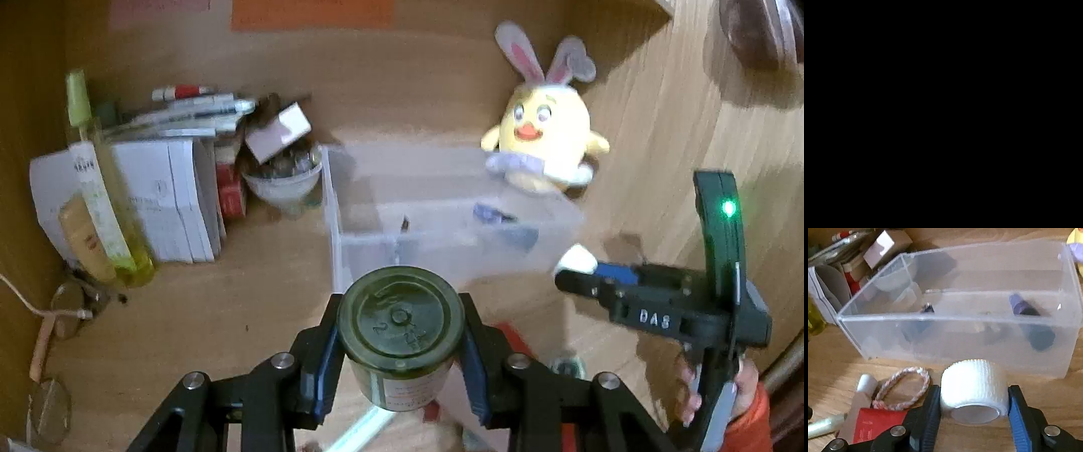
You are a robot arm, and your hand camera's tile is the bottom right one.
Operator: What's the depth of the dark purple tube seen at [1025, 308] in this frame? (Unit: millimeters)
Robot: 213 millimeters.
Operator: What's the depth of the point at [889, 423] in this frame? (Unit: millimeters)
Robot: 161 millimeters.
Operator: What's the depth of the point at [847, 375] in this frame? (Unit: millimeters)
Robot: 268 millimeters.
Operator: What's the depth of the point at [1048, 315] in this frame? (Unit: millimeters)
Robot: 232 millimeters.
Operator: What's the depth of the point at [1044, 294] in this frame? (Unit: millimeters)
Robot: 264 millimeters.
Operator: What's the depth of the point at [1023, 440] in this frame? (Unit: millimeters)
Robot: 73 millimeters.
